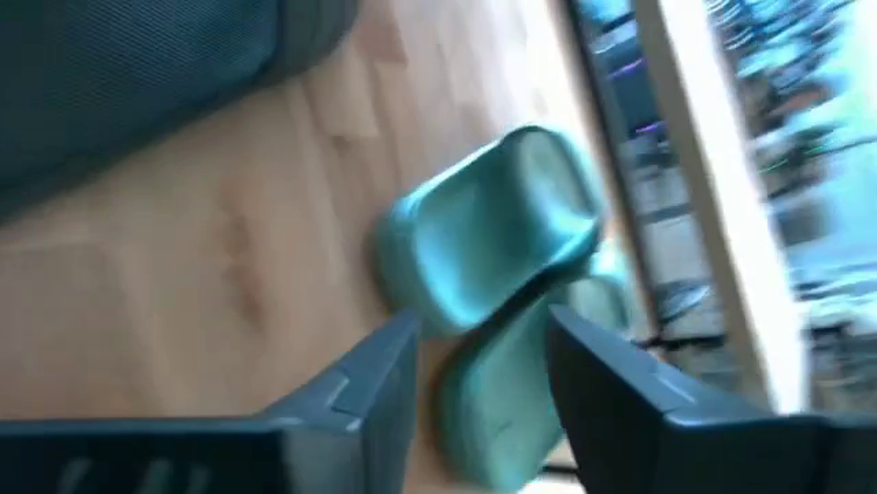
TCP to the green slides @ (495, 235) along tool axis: 191 mm
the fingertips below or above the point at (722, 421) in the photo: Above
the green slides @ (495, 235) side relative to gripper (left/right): Right
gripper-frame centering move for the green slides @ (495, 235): Right 23 mm; down 43 mm
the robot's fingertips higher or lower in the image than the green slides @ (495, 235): Lower
